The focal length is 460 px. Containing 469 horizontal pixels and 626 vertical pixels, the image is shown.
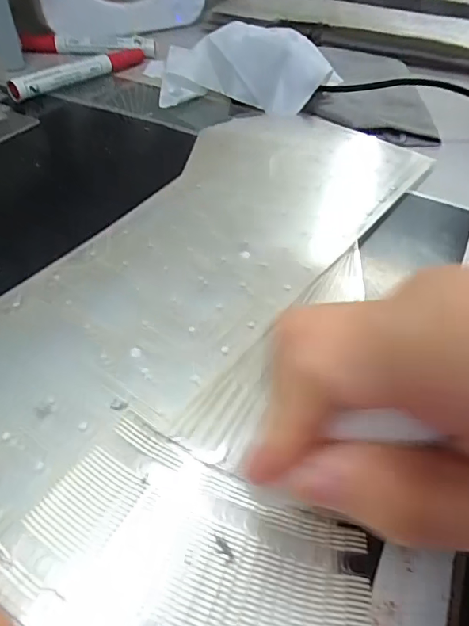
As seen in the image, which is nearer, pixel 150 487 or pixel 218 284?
pixel 150 487

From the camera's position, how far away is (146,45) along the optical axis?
0.457 meters

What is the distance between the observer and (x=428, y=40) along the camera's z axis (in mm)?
461

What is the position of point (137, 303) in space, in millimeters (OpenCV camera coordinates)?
(-44, -5, 208)

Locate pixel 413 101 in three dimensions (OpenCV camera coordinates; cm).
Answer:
(14.9, -17.7, 38.2)

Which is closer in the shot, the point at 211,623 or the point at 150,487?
the point at 211,623

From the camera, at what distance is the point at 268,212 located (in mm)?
259

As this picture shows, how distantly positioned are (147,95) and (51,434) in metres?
0.333

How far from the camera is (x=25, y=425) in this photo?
16.4cm

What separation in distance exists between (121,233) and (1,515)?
14.9 cm

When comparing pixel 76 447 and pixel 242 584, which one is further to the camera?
pixel 76 447

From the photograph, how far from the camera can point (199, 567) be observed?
0.136 metres

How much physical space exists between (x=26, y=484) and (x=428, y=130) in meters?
0.360

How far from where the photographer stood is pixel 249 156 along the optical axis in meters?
0.310

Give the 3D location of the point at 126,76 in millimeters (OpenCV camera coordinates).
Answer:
(-101, -222, 428)

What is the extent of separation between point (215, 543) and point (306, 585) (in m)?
0.029

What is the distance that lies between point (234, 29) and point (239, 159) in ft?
0.493

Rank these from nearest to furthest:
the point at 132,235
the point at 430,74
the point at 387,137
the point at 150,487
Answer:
the point at 150,487 < the point at 132,235 < the point at 387,137 < the point at 430,74

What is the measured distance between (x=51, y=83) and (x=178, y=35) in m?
0.216

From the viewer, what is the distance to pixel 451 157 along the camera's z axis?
0.340 m

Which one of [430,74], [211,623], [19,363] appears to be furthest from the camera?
[430,74]

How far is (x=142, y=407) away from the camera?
6.64 inches

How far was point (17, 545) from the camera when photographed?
13.5cm
